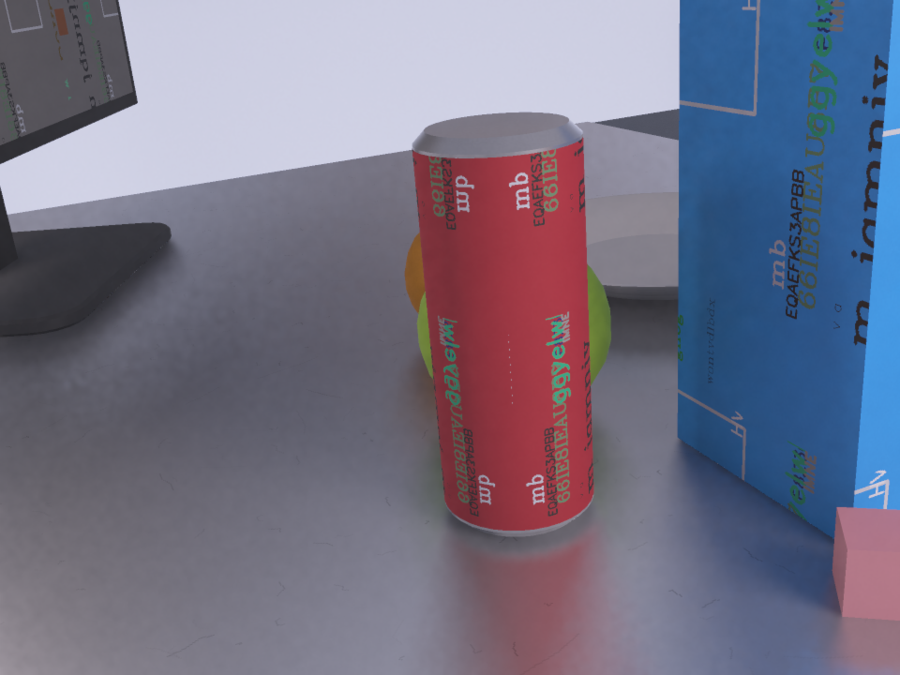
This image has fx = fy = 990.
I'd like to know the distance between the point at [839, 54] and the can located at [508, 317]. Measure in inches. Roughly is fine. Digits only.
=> 5
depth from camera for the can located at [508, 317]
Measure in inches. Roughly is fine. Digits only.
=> 12
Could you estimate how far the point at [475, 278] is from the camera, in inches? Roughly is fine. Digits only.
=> 12
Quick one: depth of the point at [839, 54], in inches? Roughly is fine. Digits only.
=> 11
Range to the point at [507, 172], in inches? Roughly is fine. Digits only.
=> 11
